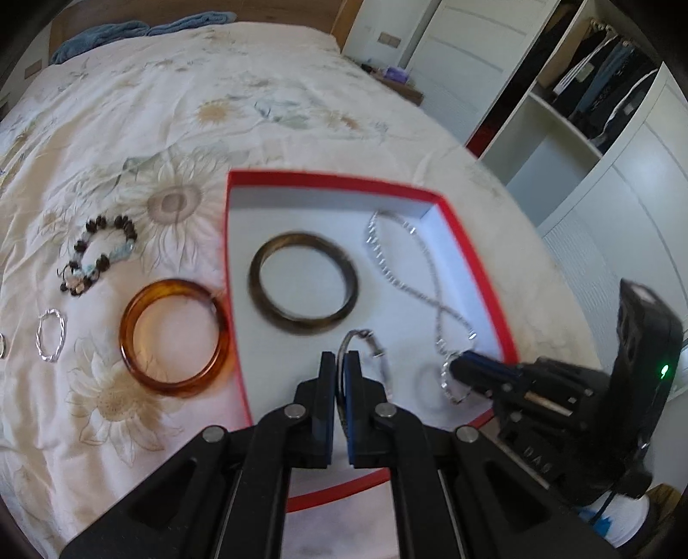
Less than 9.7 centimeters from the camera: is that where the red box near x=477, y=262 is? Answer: no
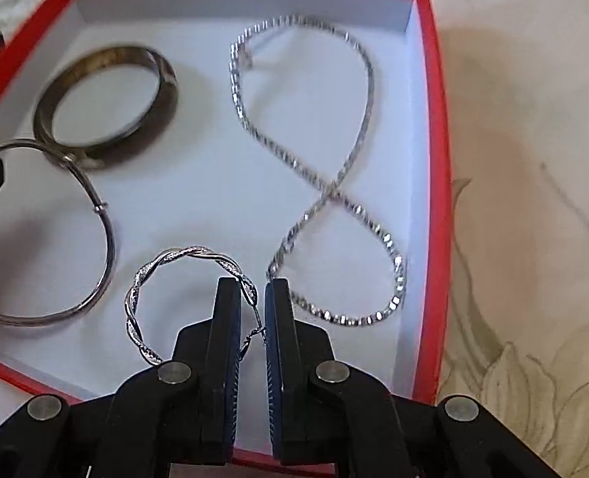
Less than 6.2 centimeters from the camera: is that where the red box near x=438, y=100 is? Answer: no
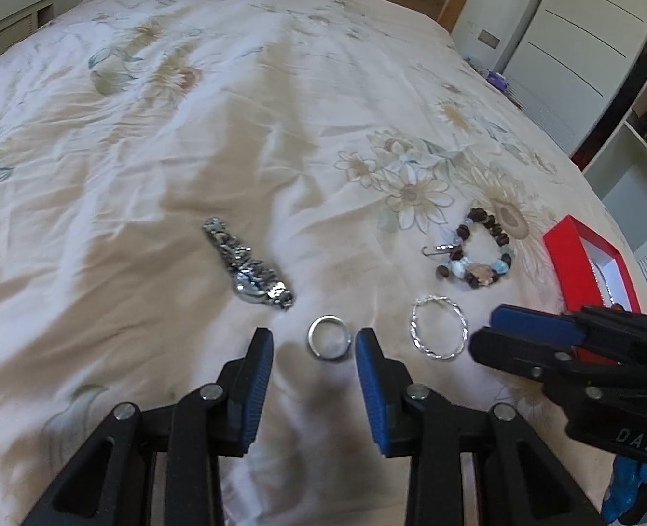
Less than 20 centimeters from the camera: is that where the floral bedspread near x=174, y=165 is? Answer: yes
